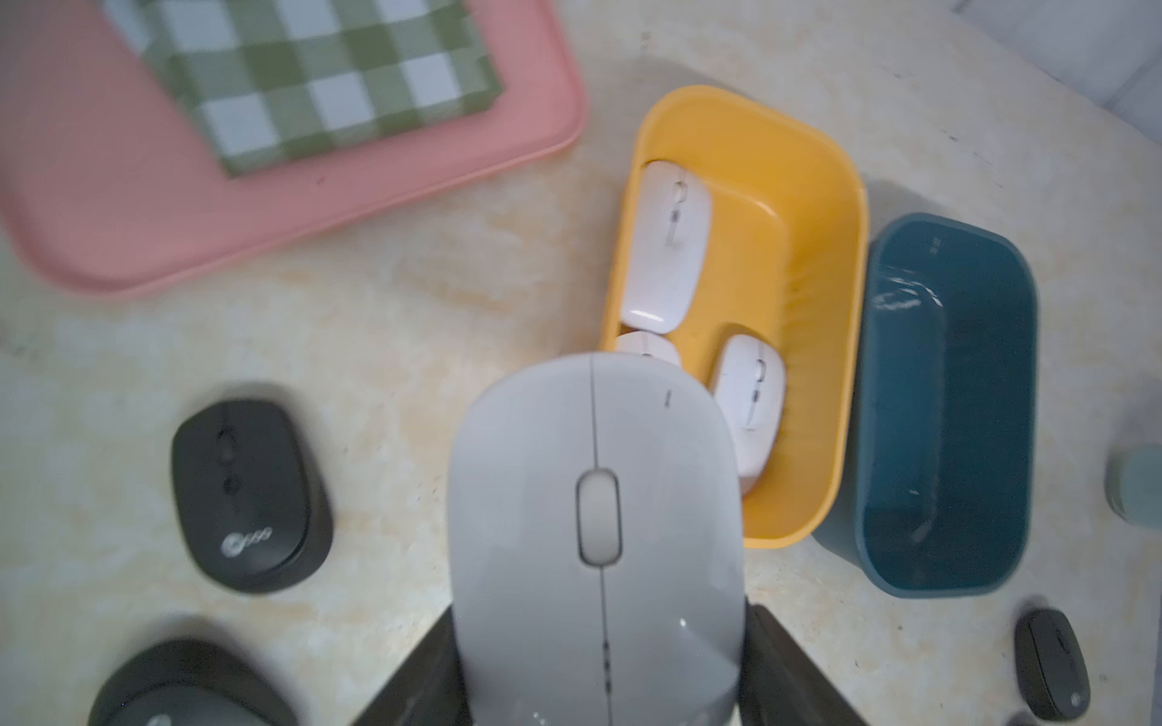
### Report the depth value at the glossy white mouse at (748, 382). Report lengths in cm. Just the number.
27.6

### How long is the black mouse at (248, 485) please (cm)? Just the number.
9.3

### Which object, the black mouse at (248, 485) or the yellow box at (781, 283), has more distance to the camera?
yellow box

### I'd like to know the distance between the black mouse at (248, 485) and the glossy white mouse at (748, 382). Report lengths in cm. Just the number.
29.2

